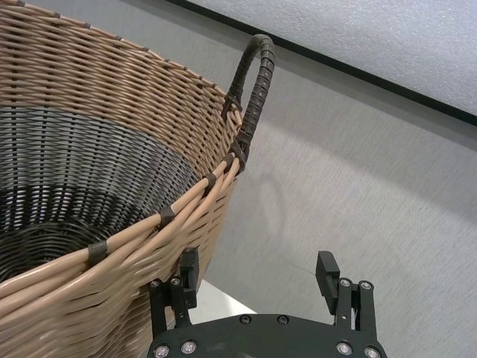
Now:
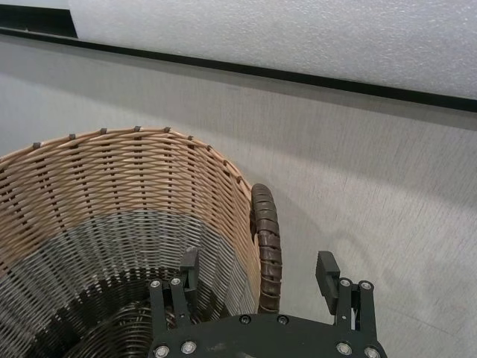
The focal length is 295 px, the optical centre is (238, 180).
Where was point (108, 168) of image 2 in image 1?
[81, 62]
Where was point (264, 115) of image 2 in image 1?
[232, 71]
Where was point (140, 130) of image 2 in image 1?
[121, 40]
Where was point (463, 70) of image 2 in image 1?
[385, 61]
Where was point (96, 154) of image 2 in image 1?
[74, 44]
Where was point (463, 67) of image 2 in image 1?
[386, 59]
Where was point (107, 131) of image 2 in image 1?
[91, 28]
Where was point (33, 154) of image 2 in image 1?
[14, 9]
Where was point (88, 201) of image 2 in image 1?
[49, 88]
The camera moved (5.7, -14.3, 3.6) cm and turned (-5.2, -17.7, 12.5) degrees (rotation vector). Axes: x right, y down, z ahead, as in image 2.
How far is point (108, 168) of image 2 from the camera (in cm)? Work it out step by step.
Match in image 1: (81, 62)
Lens distortion: small
Corrected for the turn = (81, 62) rotated by (5.2, 17.7, -12.5) degrees = (159, 71)
Disparity in y = 71 - 168 = -97 px
Pixels from centre = 71 - 180 = -109 px
Depth = (focal length * move down - pixels from centre * move ahead) / disparity = (295 * (-14.3) - (-109) * 3.6) / (-97) = (-4218.5 - (-392.4)) / (-97) = -3826.1 / (-97) = 39.4 cm
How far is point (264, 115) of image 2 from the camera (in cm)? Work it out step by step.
Match in image 1: (232, 71)
Lens distortion: small
Corrected for the turn = (232, 71) rotated by (5.2, 17.7, -12.5) degrees = (298, 29)
Disparity in y = 29 - 115 = -86 px
Pixels from centre = 29 - 180 = -151 px
Depth = (focal length * move down - pixels from centre * move ahead) / disparity = (295 * (-14.3) - (-151) * 3.6) / (-86) = (-4218.5 - (-543.6)) / (-86) = -3674.9 / (-86) = 42.7 cm
